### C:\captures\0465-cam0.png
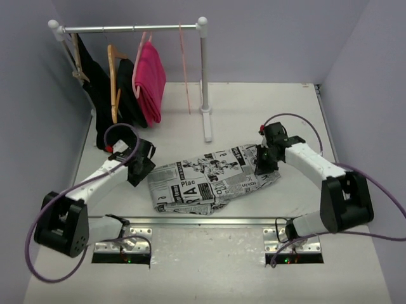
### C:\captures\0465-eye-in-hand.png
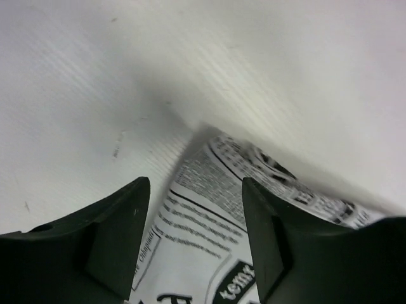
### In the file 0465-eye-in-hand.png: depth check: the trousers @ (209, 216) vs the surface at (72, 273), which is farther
the trousers @ (209, 216)

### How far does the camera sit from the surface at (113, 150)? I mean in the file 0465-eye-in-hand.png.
about 19 centimeters

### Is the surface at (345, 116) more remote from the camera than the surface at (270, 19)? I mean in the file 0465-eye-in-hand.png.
yes

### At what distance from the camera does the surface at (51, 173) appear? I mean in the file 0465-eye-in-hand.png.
about 18 centimeters

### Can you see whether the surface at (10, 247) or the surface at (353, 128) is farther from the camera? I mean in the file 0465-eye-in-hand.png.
the surface at (353, 128)

